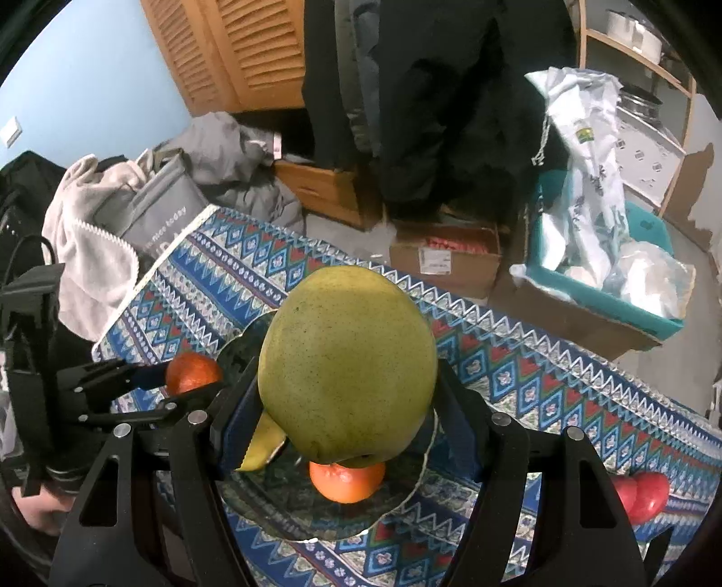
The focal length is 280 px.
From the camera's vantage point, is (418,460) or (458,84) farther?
(458,84)

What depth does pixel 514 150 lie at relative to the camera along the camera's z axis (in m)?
0.356

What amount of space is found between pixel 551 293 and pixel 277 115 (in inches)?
37.86

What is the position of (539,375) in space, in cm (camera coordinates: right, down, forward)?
(19.3, 8.4, 22.4)

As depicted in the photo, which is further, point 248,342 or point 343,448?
point 248,342

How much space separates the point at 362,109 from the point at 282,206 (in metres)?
0.527

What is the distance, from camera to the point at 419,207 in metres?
0.742

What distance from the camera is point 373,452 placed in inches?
3.22

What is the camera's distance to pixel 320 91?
43.2cm

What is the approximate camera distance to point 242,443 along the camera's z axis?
0.245ft

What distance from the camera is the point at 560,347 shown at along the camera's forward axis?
0.229 m

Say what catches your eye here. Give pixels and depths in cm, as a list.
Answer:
- mango (348,357): 8.0 cm

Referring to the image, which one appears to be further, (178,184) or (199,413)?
(178,184)

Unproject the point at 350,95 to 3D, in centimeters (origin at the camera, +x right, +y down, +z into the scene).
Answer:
(0.2, -34.5, 40.2)

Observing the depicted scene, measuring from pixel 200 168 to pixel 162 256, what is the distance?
0.348m

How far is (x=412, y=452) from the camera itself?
0.735 feet

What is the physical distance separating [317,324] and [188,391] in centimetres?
14.1

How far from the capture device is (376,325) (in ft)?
0.275
